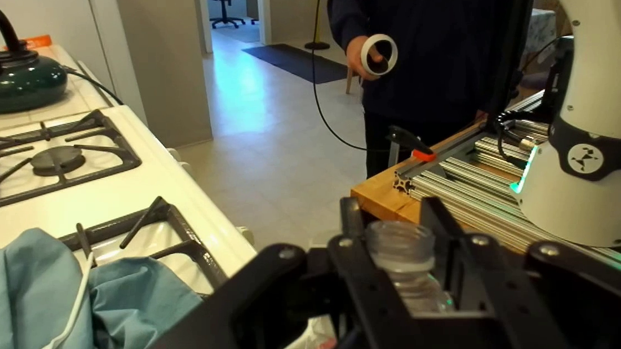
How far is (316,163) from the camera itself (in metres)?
2.693

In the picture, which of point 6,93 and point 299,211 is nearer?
point 6,93

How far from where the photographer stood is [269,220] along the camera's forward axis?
2.140 metres

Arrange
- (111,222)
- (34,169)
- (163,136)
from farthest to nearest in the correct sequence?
(163,136), (34,169), (111,222)

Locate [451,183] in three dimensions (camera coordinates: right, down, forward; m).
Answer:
(0.229, 0.014, 0.658)

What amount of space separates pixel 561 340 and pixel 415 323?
1.05 inches

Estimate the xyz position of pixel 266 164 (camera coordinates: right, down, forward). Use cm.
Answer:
(-29.0, -6.8, 268.8)

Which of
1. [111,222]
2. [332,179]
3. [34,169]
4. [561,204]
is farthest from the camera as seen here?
[332,179]

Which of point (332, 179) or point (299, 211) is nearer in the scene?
point (299, 211)

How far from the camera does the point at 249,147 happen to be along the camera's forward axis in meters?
2.904

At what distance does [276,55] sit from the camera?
16.718 feet

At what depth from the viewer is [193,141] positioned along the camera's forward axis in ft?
9.295

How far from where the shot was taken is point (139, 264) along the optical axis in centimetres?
41.8

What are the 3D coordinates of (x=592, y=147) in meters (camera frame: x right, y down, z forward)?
(0.330, -0.032, 0.469)

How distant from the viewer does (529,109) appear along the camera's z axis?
856mm

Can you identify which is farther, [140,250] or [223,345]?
[140,250]

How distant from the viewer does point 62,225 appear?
560 millimetres

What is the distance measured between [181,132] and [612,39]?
2.608 meters

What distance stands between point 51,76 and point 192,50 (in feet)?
5.696

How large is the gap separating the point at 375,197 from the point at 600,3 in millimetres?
394

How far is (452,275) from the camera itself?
0.135 meters

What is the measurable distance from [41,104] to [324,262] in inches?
40.16

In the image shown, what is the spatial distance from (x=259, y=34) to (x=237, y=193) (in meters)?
3.805
